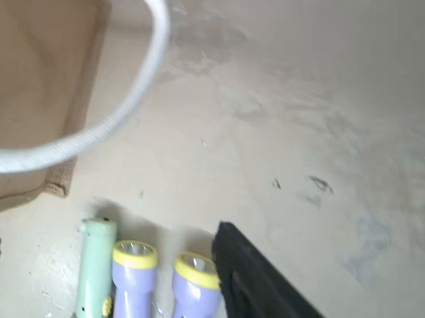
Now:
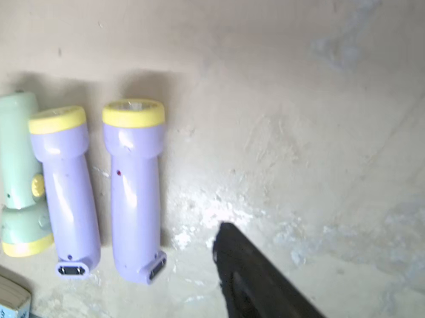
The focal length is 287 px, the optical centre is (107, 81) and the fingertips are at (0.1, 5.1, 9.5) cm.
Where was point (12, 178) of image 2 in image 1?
[89, 294]
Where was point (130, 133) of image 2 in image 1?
[197, 289]
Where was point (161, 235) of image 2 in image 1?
out of view
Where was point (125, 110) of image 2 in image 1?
[193, 266]
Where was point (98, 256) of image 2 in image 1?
out of view
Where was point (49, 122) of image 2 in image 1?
[134, 259]
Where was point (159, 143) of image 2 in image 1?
[217, 304]
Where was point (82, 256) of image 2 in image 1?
out of view
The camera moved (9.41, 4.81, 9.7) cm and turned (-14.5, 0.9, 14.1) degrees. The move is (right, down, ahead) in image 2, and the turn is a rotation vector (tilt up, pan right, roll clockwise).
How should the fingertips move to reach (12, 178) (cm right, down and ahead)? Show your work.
In image 1: (89, 294)
Lens distortion: small
With the camera's turn undone = (89, 294) rotated by (14.5, -0.9, -14.1) degrees = (124, 197)
Parallax in x = 124 - 12 = 112 px
Pixels from centre = 124 - 107 = 17 px
Depth = (focal length * move right - pixels from centre * move ahead) / parallax = (287 * 9.41 - 17 * 9.7) / 112 = (2700.67 - 164.9) / 112 = 2535.77 / 112 = 22.6 cm
Right of the camera: about -7.6 cm
Down from the camera: about 7.1 cm
Offset = (right, down, depth) - fingertips = (-7.6, 7.1, 22.6) - (0.1, 5.1, 9.5) = (-7.7, 2.0, 13.1) cm
Between the fingers? no
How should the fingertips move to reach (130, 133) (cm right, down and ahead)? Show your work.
In image 1: (197, 289)
Lens distortion: small
With the camera's turn undone = (197, 289) rotated by (14.5, -0.9, -14.1) degrees = (215, 171)
Parallax in x = 215 - 130 = 85 px
Pixels from centre = 215 - 107 = 108 px
Depth = (focal length * move right - pixels from centre * move ahead) / parallax = (287 * 9.41 - 108 * 9.7) / 85 = (2700.67 - 1047.6) / 85 = 1653.07 / 85 = 19.4 cm
Right of the camera: about 1.5 cm
Down from the camera: about 3.2 cm
Offset = (right, down, depth) - fingertips = (1.5, 3.2, 19.4) - (0.1, 5.1, 9.5) = (1.4, -1.9, 9.9) cm
Between the fingers? no
